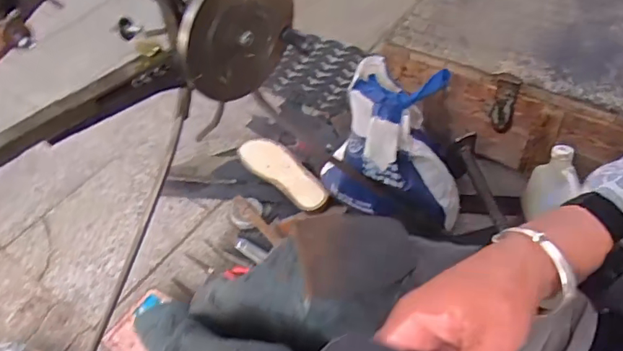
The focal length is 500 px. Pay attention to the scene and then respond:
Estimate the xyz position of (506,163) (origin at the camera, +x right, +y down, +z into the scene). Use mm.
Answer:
(360, -22, 916)

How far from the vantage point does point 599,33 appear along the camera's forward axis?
0.81 meters

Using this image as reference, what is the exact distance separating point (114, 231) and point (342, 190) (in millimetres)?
444

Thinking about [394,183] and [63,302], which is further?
[63,302]

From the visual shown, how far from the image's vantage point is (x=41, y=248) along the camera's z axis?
93.6 cm

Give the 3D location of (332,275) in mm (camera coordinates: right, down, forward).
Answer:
(16, 79, 393)

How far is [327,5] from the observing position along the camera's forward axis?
1335 mm

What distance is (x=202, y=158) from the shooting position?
996mm

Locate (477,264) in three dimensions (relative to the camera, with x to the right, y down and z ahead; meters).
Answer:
(0.098, 0.053, 0.294)

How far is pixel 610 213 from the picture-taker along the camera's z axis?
31.2cm

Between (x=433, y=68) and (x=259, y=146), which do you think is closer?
(x=433, y=68)

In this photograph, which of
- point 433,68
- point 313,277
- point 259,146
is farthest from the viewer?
point 259,146

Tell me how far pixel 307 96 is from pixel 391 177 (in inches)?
15.97

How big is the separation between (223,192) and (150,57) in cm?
46.5

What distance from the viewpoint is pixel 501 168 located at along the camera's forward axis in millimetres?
922

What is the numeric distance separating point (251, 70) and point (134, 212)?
527 millimetres

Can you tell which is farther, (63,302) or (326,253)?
(63,302)

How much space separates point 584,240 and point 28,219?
0.99m

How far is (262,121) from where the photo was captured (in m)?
1.07

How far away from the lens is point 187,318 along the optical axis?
0.41m

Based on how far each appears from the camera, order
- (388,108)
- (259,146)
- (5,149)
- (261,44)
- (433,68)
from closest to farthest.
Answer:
(5,149), (261,44), (388,108), (433,68), (259,146)

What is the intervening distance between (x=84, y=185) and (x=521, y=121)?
0.85 meters

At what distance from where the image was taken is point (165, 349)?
0.37 metres
